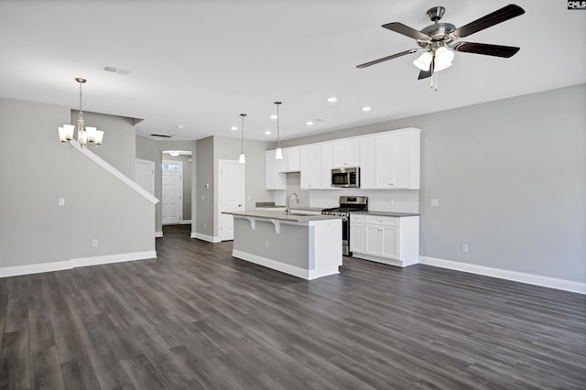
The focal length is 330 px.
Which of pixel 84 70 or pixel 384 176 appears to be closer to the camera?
pixel 84 70

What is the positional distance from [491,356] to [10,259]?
6353mm

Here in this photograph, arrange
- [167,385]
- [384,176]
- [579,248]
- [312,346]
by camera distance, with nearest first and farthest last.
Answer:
[167,385], [312,346], [579,248], [384,176]

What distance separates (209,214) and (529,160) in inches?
271

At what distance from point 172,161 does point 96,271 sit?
807 centimetres

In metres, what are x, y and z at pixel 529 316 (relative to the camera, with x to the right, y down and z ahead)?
(2.49, 1.28, 3.43)

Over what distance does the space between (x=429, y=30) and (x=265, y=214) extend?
3.80 meters

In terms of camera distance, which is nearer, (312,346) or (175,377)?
(175,377)

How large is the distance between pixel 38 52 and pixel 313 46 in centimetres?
281

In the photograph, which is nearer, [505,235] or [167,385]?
[167,385]

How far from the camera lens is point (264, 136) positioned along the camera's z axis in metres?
8.48

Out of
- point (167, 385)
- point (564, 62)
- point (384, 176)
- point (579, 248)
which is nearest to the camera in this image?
point (167, 385)

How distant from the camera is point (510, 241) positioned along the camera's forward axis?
4859 mm

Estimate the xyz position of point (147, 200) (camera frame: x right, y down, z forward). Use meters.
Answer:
(-2.83, 0.12, 6.35)

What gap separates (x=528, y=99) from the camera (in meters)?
4.68

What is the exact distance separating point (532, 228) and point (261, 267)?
4132 mm

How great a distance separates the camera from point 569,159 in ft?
14.2

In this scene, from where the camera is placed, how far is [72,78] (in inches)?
162

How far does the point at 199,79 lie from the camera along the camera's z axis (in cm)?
412

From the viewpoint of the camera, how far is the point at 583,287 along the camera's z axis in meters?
4.21

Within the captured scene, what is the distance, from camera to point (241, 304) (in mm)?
3768

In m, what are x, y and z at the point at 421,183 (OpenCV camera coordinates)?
(2.35, -0.21, 5.95)

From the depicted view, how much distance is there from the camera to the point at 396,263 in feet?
18.8
